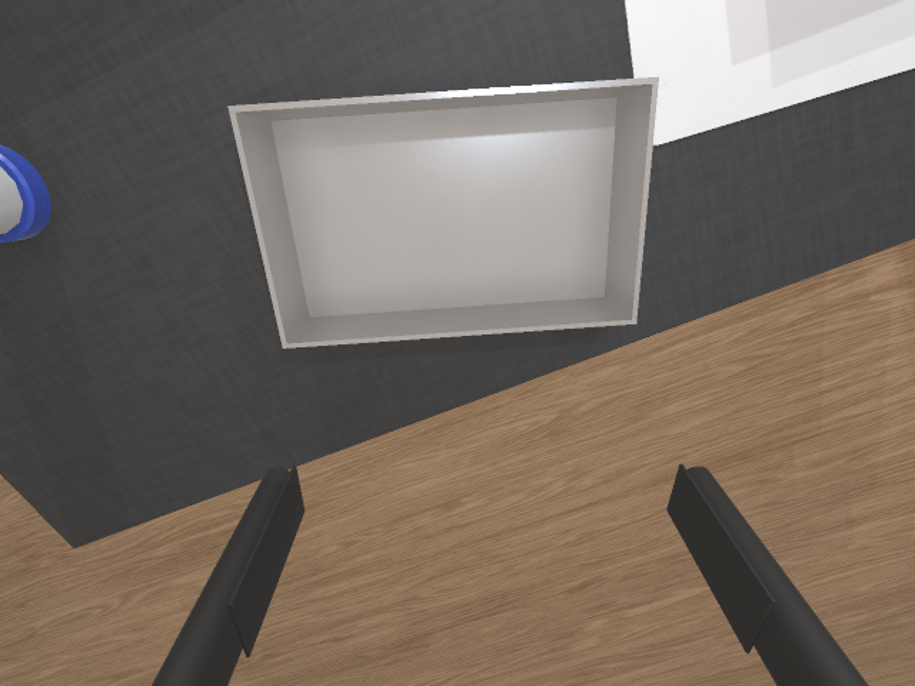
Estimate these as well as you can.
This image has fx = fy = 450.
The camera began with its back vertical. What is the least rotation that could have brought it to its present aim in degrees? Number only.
68
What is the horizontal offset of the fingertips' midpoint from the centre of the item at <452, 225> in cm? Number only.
3.5
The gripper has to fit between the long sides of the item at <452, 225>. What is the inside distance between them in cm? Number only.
19.1
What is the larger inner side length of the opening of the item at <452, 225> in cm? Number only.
32.0
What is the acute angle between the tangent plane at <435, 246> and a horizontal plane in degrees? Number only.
0
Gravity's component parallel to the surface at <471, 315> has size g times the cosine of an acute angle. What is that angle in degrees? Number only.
0
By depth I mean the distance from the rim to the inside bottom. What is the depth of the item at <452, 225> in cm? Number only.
7.6
